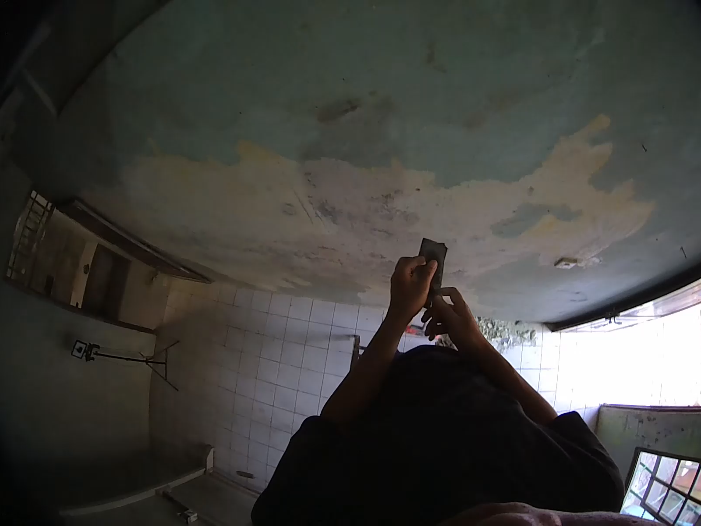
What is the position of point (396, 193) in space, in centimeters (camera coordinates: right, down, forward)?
(11.8, -18.5, 69.0)

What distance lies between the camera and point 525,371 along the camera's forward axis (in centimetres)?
183.2

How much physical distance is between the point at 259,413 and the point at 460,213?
2.382 metres

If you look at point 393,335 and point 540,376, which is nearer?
point 393,335

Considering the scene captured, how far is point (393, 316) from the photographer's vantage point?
0.482 meters

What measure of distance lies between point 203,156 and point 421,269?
2.175 feet

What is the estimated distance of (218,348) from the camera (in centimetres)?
243.4

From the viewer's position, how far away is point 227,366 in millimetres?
2368

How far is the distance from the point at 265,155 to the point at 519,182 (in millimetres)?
622

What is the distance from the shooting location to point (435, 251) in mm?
515

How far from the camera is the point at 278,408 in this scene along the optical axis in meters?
2.101

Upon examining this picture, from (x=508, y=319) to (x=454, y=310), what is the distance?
1.947 meters

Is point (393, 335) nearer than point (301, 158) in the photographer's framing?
Yes

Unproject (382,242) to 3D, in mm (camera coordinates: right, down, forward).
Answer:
(122, -77, 1010)

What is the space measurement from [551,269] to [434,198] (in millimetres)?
706

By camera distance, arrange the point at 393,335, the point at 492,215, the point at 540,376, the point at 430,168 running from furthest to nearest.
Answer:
1. the point at 540,376
2. the point at 492,215
3. the point at 430,168
4. the point at 393,335

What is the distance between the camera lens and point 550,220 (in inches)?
23.91

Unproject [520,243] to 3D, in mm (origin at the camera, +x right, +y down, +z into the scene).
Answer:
(564, -67, 772)

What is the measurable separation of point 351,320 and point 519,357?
151.7 cm

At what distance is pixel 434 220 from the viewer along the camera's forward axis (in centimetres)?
78.9

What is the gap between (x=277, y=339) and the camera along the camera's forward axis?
237.3 centimetres

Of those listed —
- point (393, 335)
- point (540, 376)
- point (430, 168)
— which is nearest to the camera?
point (393, 335)

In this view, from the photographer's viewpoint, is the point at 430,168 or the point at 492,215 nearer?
the point at 430,168
